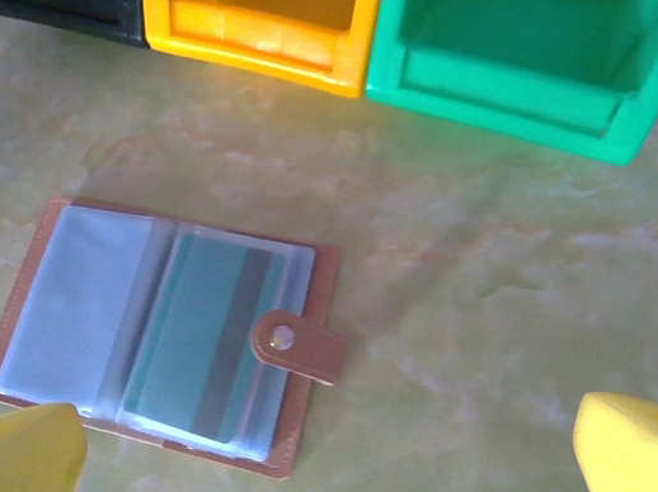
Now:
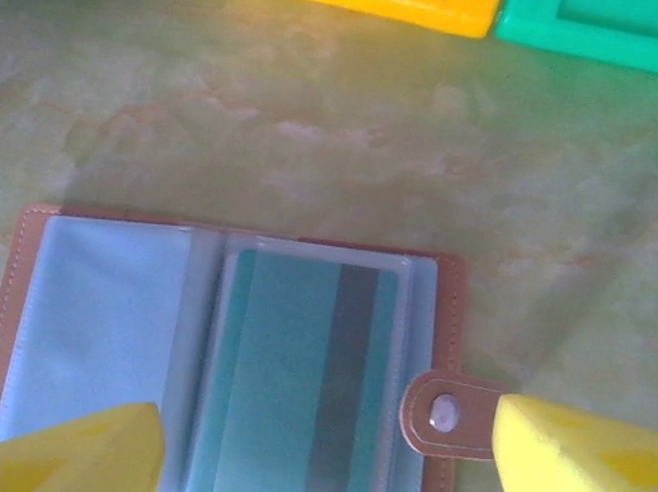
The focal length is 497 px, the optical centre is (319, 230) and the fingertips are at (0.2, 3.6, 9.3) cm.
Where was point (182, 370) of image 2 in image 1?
[134, 311]
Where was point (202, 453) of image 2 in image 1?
[139, 367]
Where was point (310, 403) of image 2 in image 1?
[213, 339]
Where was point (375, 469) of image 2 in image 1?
[250, 387]
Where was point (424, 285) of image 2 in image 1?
[303, 266]
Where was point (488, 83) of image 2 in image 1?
[376, 129]
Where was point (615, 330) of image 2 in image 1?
[440, 308]
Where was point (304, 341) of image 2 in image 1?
[215, 297]
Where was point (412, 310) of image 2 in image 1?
[291, 281]
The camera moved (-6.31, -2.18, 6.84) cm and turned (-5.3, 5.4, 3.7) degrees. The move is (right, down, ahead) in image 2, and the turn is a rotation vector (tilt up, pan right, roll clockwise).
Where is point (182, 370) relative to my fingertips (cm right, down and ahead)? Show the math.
Same point in image 1: (134, 311)
Lens distortion: small
Without the rotation = (134, 311) rotated by (5.3, -5.4, -3.7) degrees = (86, 280)
Disparity in x = 86 - 182 = -96 px
Pixels from centre = 86 - 319 = -233 px
Depth = (focal length × move right - pixels from centre × move ahead) / disparity = (497 × (-6.31) - (-233) × 6.84) / (-96) = (-3136.07 - (-1593.72)) / (-96) = -1542.35 / (-96) = 16.1 cm
Right of the camera = (x - centre x) × depth / focal length = (182 - 319) × 16.1 / 497 = -4.4 cm
Down from the camera = (y - centre y) × depth / focal length = (370 - 230) × 16.1 / 497 = 4.5 cm
Offset = (right, down, depth) - fingertips = (-4.4, 4.5, 16.1) - (0.2, 3.6, 9.3) = (-4.6, 0.9, 6.8) cm
Is that point where the fingertips would close? no
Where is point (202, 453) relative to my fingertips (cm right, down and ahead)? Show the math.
Same point in image 1: (139, 367)
Lens distortion: small
Without the rotation = (139, 367) rotated by (5.3, -5.4, -3.7) degrees = (97, 336)
Disparity in y = 336 - 453 = -117 px
Pixels from centre = 336 - 230 = 106 px
Depth = (focal length × move down - pixels from centre × move ahead) / disparity = (497 × (-2.18) - 106 × 6.84) / (-117) = (-1083.46 - 725.04) / (-117) = -1808.5 / (-117) = 15.5 cm
Right of the camera = (x - centre x) × depth / focal length = (202 - 319) × 15.5 / 497 = -3.6 cm
Down from the camera = (y - centre y) × depth / focal length = (453 - 230) × 15.5 / 497 = 7.0 cm
Offset = (right, down, depth) - fingertips = (-3.6, 7.0, 15.5) - (0.2, 3.6, 9.3) = (-3.8, 3.4, 6.2) cm
Is that point where the fingertips would close? no
